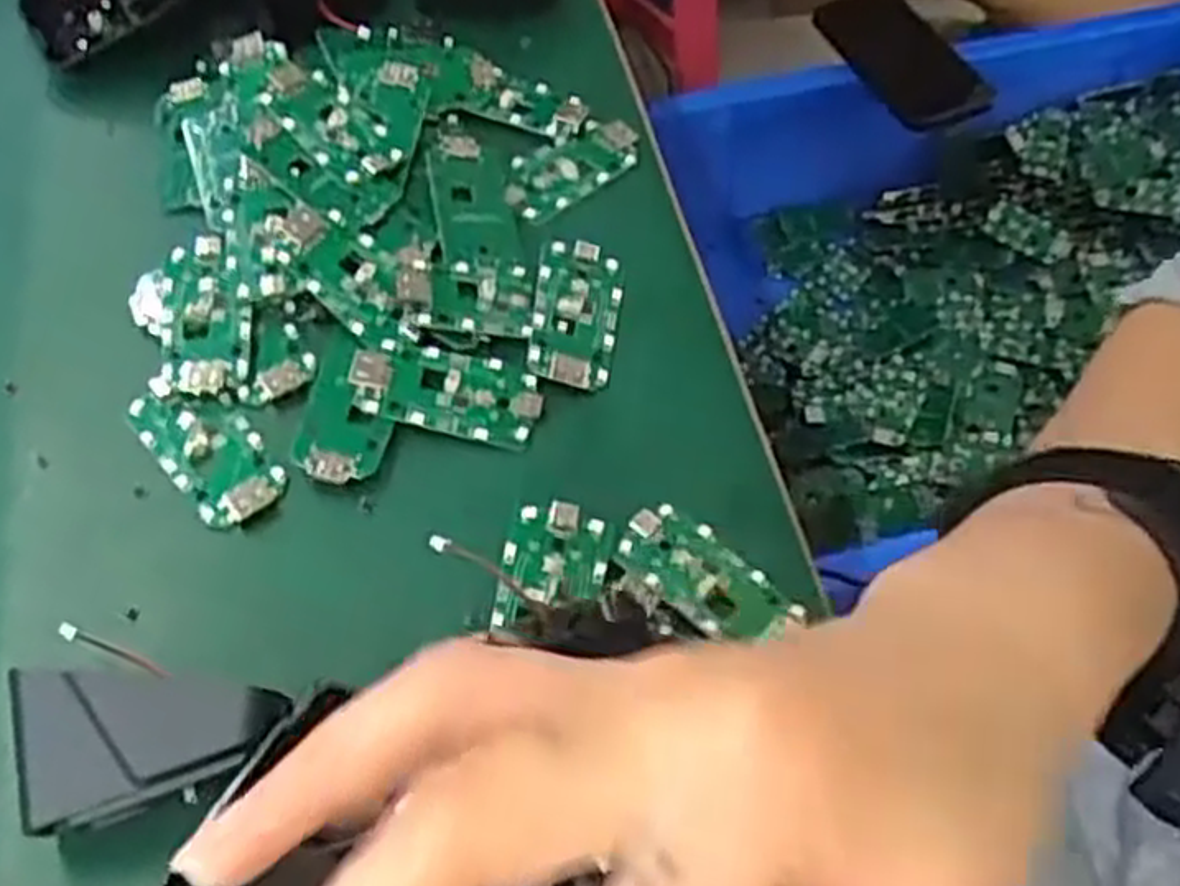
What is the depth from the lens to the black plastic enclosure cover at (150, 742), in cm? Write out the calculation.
Opposite edges: (11, 709), (290, 709)
True size across the view ≈ 7.1 cm
Apparent size = 290 - 11 = 279 px
Focal length ≈ 1160 px
Depth = focal length * true size / apparent size = 1160 * 7.1 / 279 = 29.5 cm
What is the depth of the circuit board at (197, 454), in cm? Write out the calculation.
Opposite edges: (143, 393), (246, 524)
True size across the view ≈ 5.5 cm
Apparent size = sqrt((246 - 143)^2 + (524 - 393)^2) = 167 px
Depth = focal length * true size / apparent size = 1160 * 5.5 / 167 = 38.2 cm
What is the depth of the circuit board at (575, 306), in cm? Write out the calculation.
Opposite edges: (586, 241), (565, 386)
True size across the view ≈ 5.3 cm
Apparent size = sqrt((586 - 565)^2 + (386 - 241)^2) = 147 px
Depth = focal length * true size / apparent size = 1160 * 5.3 / 147 = 41.8 cm
